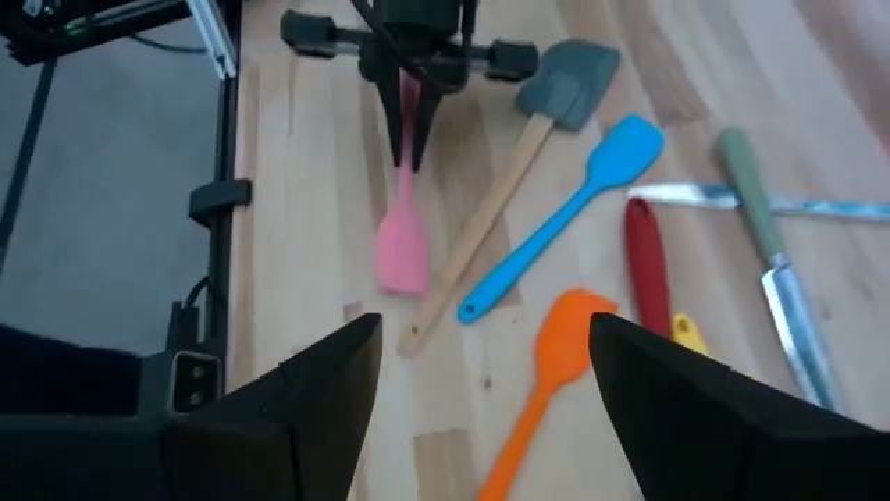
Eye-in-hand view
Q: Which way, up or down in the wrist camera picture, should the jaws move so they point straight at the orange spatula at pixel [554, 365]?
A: Down.
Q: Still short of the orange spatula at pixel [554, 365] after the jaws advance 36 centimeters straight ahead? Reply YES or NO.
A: NO.
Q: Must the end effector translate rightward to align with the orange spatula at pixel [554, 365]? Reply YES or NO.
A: YES.
